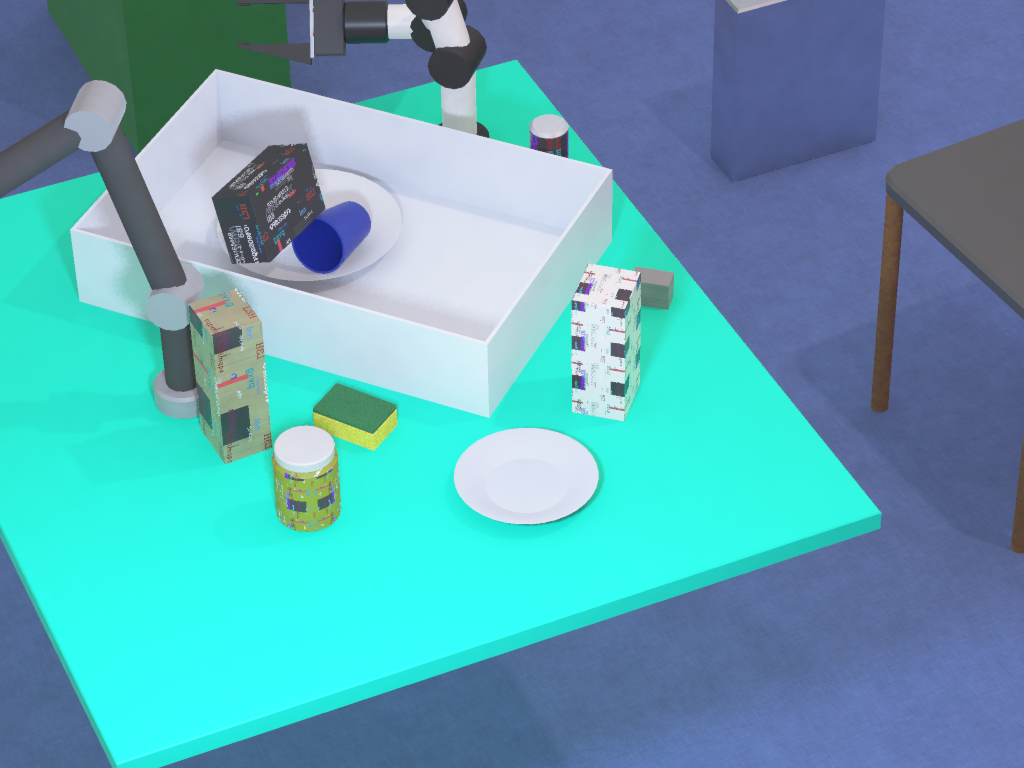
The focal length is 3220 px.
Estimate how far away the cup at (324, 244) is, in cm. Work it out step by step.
Physical size ≈ 11.1 cm
Opposite edges: (304, 265), (362, 207)
Apparent size = sqrt((362 - 304)^2 + (265 - 207)^2) = 82 px
Distance = focal length * physical size / apparent size = 3220 * 11.1 / 82 = 435.9 cm
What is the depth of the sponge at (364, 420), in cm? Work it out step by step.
Physical size ≈ 10.0 cm
Opposite edges: (318, 403), (392, 430)
Apparent size = sqrt((392 - 318)^2 + (430 - 403)^2) = 79 px
Distance = focal length * physical size / apparent size = 3220 * 10.0 / 79 = 407.6 cm
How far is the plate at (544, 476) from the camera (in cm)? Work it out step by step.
Physical size ≈ 17.7 cm
Opposite edges: (454, 476), (597, 476)
Apparent size = 597 - 454 = 143 px
Distance = focal length * physical size / apparent size = 3220 * 17.7 / 143 = 398.6 cm
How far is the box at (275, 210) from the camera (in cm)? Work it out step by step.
Physical size ≈ 11.1 cm
Opposite edges: (240, 171), (297, 234)
Apparent size = sqrt((297 - 240)^2 + (234 - 171)^2) = 85 px
Distance = focal length * physical size / apparent size = 3220 * 11.1 / 85 = 420.5 cm
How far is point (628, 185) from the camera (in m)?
5.619
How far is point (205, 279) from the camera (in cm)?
415.2
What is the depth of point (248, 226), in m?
4.133
